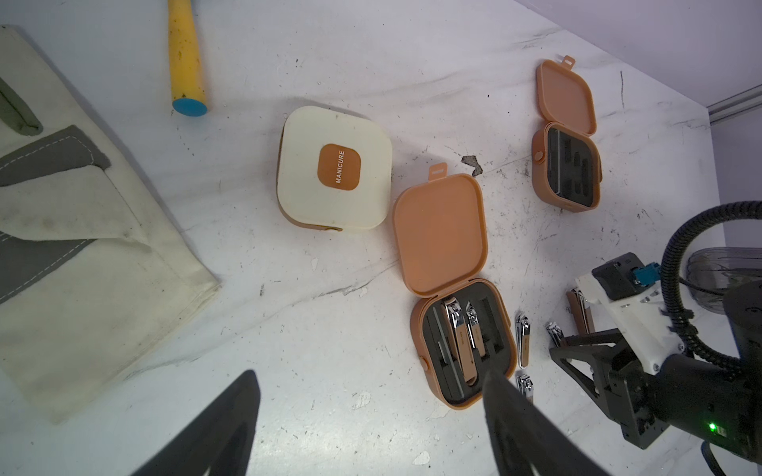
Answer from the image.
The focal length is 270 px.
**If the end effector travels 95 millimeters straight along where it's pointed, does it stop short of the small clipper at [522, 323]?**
yes

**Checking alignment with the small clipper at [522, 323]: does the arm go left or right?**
right

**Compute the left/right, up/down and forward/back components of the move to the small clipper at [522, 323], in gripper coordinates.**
176 millimeters right, 145 millimeters down and 179 millimeters forward

